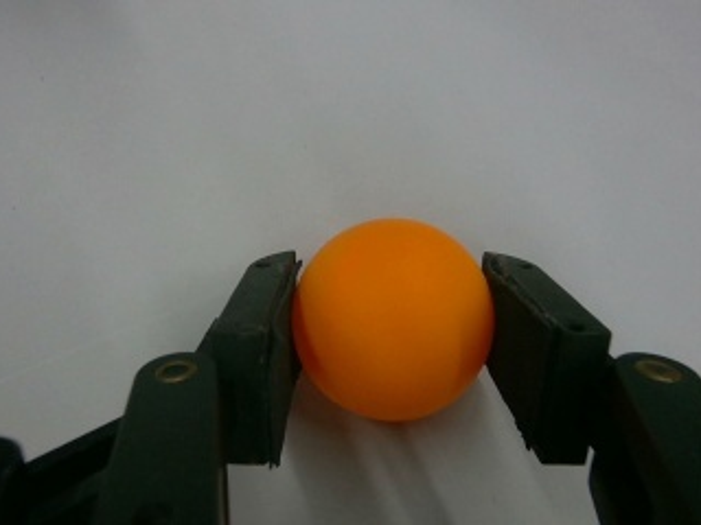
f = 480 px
- Depth-wise, the surface at column 428, row 488 or the surface at column 572, row 29: which comes first?
= surface at column 428, row 488
- Please report the distance between the lens and the surface at column 40, row 497. (in mm)
= 58
- Report the depth value at the surface at column 132, row 156. (in mm)
= 124
- Which sits in front relative to the camera, the surface at column 117, row 27 or the surface at column 60, row 252?
= surface at column 60, row 252
- Say the depth of the surface at column 399, row 401. (in mm)
= 71
- Checking: how far is the surface at column 132, row 156 from the surface at column 60, row 252 in mm?
= 31
